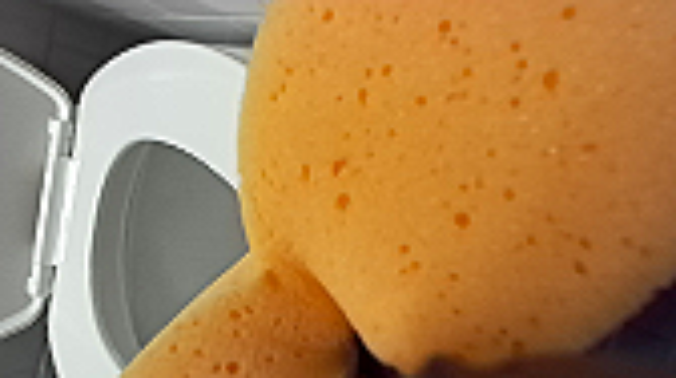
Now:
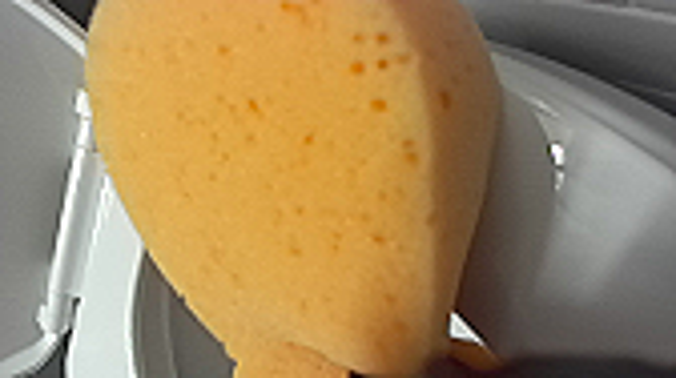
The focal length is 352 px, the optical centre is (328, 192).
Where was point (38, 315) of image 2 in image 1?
[26, 285]
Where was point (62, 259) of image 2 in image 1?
[41, 237]
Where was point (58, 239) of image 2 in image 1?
[38, 223]
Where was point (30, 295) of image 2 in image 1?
[16, 271]
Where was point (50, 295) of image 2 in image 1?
[34, 267]
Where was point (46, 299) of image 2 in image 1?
[31, 272]
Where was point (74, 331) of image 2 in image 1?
[54, 296]
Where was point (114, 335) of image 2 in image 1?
[79, 285]
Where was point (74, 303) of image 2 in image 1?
[52, 270]
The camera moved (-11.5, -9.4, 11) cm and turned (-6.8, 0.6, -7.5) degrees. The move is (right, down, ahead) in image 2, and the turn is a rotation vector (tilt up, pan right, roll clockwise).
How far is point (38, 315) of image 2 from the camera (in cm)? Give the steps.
In image 1: (26, 285)
Lens distortion: small
Corrected for the turn = (26, 285) rotated by (6.8, -0.6, 7.5) degrees = (18, 203)
Disparity in y = 203 − 315 = -112 px
Pixels from centre = 203 − 192 = 11 px
Depth = (focal length × move down − pixels from centre × move ahead) ÷ disparity = (352 × (-9.4) − 11 × 11) ÷ (-112) = (-3308.8 − 121) ÷ (-112) = -3429.8 ÷ (-112) = 30.6 cm
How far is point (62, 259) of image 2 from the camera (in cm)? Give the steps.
In image 1: (41, 237)
Lens distortion: small
Corrected for the turn = (41, 237) rotated by (6.8, -0.6, 7.5) degrees = (35, 157)
Disparity in y = 157 − 259 = -102 px
Pixels from centre = 157 − 192 = -35 px
Depth = (focal length × move down − pixels from centre × move ahead) ÷ disparity = (352 × (-9.4) − (-35) × 11) ÷ (-102) = (-3308.8 − (-385)) ÷ (-102) = -2923.8 ÷ (-102) = 28.7 cm
